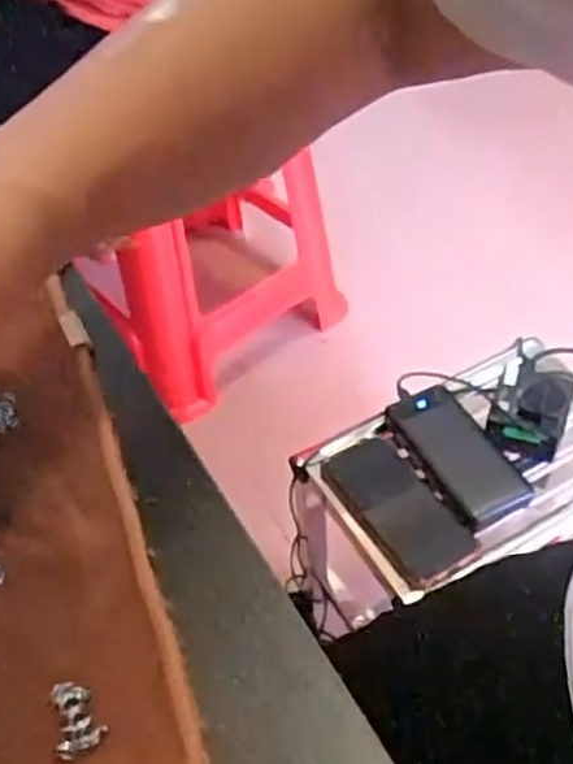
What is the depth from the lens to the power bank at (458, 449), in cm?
77.7
